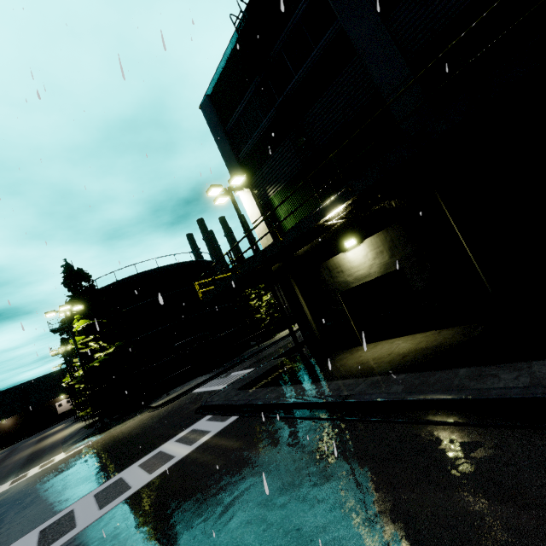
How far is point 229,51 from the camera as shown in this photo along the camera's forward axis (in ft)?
42.8

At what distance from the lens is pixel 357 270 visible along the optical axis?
427 inches

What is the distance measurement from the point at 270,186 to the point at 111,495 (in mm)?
12957

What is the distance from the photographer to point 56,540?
7.05 meters

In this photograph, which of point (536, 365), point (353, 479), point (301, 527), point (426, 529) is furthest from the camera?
point (536, 365)

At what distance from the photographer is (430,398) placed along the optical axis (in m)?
5.37

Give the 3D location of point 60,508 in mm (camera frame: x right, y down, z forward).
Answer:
(-7129, 7903, 9180)

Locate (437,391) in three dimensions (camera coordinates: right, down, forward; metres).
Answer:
(3.31, 2.38, 5.51)

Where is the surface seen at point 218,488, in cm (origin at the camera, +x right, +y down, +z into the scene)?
(-121, 481, 610)

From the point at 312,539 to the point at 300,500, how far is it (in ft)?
2.81

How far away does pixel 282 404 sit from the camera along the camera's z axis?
8883 mm

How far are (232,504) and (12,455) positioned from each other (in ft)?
158

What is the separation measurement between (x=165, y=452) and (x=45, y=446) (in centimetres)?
2910

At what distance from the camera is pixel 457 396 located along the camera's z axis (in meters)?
5.04

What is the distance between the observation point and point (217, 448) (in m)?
8.31

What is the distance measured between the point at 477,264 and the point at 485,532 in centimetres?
680

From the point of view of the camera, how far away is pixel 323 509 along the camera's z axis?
4.21m

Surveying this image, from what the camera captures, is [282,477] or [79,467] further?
[79,467]

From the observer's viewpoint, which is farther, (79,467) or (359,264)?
(79,467)

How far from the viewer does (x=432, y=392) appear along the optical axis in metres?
5.53

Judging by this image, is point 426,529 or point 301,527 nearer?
point 426,529

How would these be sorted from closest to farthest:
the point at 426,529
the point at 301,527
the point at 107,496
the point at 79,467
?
1. the point at 426,529
2. the point at 301,527
3. the point at 107,496
4. the point at 79,467

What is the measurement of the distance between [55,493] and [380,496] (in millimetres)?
13791
